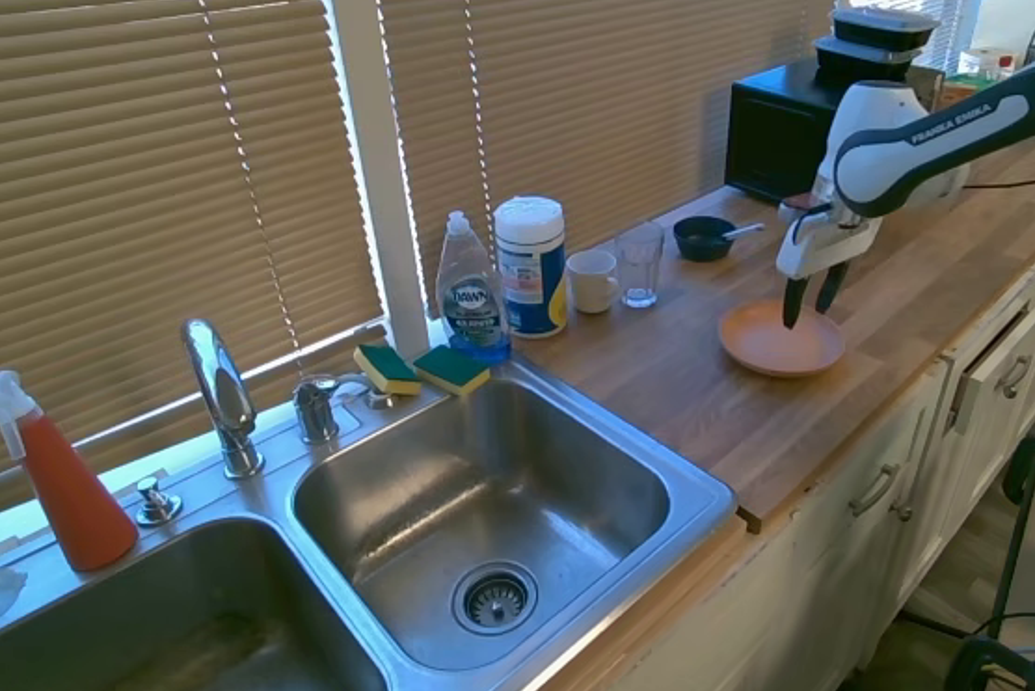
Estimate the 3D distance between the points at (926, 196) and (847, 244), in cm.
19.1
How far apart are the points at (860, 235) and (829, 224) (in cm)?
10.5
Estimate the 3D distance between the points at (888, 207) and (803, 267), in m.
0.171
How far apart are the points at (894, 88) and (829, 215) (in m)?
0.173
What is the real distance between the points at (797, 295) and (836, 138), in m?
0.217
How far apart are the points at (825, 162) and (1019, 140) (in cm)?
27.1
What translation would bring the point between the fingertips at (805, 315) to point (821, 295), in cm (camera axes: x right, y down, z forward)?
3.0, -3.0, 1.7
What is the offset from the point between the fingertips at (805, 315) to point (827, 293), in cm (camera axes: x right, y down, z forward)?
3.6, -3.3, 0.9
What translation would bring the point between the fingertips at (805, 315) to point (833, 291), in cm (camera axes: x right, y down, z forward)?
4.1, -3.6, 0.1
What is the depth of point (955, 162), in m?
0.765
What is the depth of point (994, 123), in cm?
73.1
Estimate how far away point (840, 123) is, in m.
0.937
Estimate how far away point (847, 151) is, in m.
0.843
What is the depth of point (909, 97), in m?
0.900
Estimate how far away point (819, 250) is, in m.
0.990
